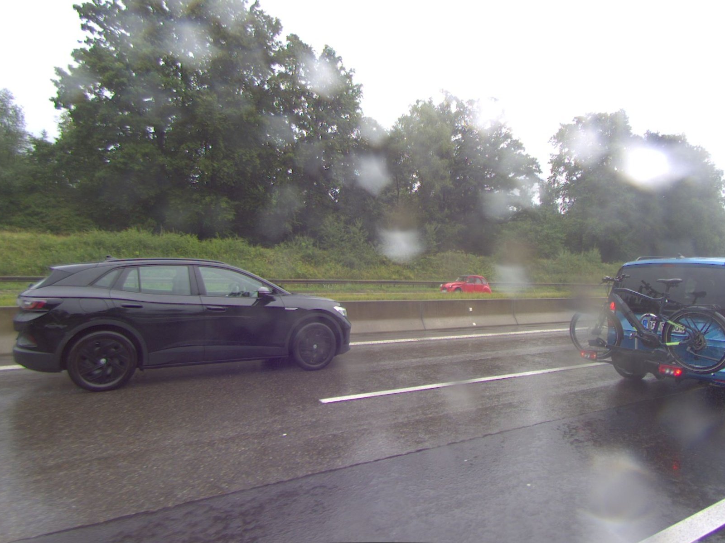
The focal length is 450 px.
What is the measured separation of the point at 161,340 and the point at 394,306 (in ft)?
21.7

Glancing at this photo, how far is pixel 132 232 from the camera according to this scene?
33219mm

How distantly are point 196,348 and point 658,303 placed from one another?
5.67 m

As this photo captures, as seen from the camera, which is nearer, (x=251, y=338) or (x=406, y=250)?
(x=251, y=338)

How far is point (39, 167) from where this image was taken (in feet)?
130

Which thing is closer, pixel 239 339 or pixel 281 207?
pixel 239 339

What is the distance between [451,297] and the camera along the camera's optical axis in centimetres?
1244

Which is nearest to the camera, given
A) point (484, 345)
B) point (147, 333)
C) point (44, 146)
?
point (147, 333)

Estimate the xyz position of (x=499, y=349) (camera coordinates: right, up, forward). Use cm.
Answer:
(411, -224, 1320)

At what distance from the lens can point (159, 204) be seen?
1712 inches

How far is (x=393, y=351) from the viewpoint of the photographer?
37.8 feet

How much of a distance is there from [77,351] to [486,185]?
61.0 meters

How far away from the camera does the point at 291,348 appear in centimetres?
669

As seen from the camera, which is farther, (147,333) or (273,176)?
(273,176)

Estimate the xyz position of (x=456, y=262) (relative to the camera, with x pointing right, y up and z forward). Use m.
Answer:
(10.03, 0.92, 47.05)

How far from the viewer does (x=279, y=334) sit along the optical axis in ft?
21.9

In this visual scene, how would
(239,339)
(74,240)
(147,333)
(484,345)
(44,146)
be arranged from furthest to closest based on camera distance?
1. (44,146)
2. (74,240)
3. (484,345)
4. (239,339)
5. (147,333)

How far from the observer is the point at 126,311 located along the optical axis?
5.64 meters

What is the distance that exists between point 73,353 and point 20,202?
4211 cm

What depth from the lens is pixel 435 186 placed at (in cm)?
5362

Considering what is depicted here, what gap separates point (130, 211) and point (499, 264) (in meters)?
37.8

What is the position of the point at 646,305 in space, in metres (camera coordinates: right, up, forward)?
(3.29, -0.38, 5.01)

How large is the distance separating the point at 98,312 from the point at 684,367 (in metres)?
6.71
